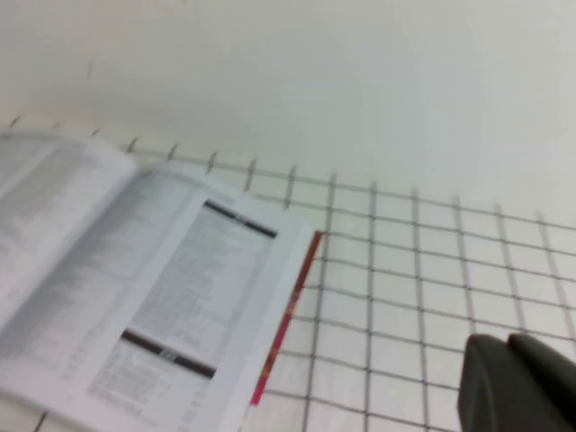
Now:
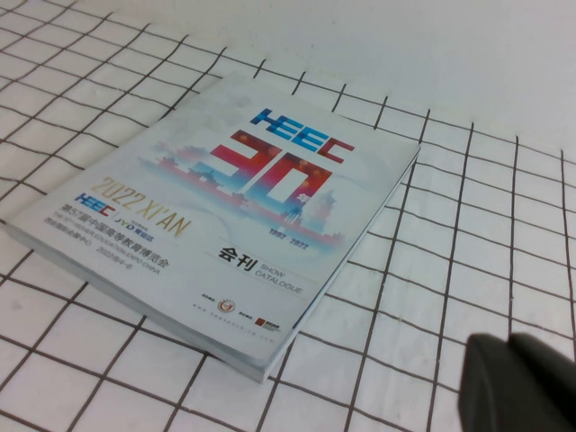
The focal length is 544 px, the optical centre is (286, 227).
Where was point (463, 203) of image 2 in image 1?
[373, 269]
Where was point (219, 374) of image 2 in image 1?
out of view
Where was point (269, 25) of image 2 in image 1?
[175, 119]
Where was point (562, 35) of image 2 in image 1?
[435, 104]
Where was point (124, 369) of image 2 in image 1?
out of view
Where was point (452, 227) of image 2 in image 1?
[366, 297]
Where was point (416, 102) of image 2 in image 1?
[321, 168]
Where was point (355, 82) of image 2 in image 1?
[263, 157]
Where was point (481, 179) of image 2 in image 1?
[387, 239]
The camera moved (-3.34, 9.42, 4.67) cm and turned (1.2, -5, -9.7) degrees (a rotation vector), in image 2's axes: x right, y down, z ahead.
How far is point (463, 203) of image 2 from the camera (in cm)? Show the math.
In image 1: (373, 269)
Lens distortion: small
Without the rotation = (373, 269) rotated by (-1.2, 5, 9.7) degrees = (413, 300)
Disparity in y = 300 − 203 = 97 px
Pixels from centre = 300 − 227 = 73 px
Depth = (focal length × move down − pixels from centre × move ahead) ÷ disparity = (544 × 9.42 − 73 × 4.67) ÷ 97 = (5124.48 − 340.91) ÷ 97 = 4783.57 ÷ 97 = 49.3 cm
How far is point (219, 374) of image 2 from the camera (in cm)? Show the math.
In image 1: out of view, so can't triangulate
Depth ≈ 34.2 cm
